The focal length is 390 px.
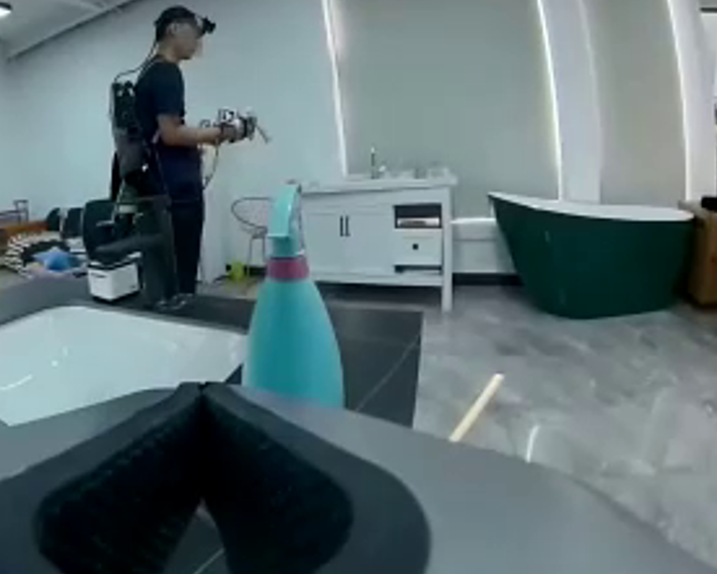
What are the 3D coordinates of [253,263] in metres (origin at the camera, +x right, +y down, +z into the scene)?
(-0.880, -0.183, 3.319)

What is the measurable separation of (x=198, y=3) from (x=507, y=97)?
264.5 centimetres

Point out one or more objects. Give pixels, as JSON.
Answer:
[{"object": "spray bottle", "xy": [292, 320]}]

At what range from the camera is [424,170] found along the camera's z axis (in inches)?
114.53

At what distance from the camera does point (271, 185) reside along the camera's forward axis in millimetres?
3105

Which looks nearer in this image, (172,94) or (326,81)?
(172,94)

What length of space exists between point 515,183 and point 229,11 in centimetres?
264.1

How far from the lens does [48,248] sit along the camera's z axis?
2988mm

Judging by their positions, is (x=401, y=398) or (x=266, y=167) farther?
(x=266, y=167)

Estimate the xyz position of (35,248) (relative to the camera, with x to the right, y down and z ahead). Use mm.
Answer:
(-3091, -235, 2959)

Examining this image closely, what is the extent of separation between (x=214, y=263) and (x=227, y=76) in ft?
5.401

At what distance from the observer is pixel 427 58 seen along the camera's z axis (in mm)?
2711

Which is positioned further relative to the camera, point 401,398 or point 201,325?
point 201,325

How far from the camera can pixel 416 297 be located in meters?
2.868

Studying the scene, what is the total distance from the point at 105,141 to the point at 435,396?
363.3cm

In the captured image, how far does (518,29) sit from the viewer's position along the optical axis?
2.565 m

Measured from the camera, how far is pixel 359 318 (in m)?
0.603

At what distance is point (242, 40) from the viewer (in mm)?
2722
